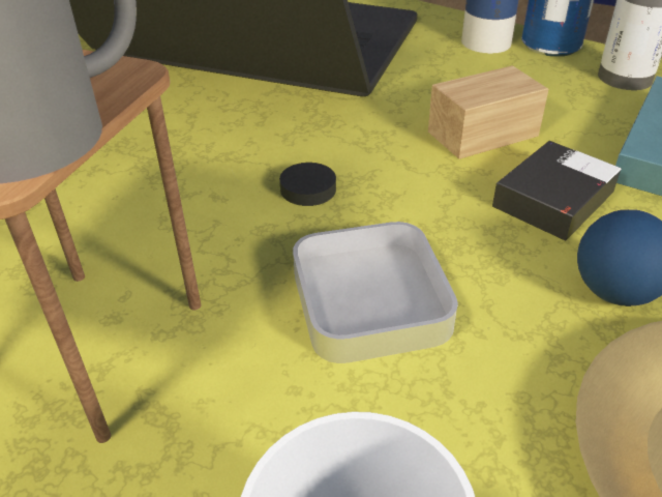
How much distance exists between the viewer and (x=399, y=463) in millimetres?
295

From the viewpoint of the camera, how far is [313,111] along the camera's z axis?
685mm

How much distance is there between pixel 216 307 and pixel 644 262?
0.947ft

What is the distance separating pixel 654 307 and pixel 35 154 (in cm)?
40.5

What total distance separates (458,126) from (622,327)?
0.235 metres

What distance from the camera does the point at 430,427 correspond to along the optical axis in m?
0.396

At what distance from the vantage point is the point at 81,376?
0.356 m

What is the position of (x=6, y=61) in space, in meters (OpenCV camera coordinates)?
(-0.121, -0.070, 0.257)

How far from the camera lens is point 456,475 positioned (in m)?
0.261

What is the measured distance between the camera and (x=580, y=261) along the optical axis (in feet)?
1.501

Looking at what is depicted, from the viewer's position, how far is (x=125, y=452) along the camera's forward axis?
38.8cm

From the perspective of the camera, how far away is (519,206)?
1.765 ft

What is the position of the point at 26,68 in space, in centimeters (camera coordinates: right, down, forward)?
(-11.6, -6.9, 26.3)

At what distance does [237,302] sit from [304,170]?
0.155m

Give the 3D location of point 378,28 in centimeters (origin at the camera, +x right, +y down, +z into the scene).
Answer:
(5.7, -26.7, 81.5)

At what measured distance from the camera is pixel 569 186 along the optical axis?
21.11 inches
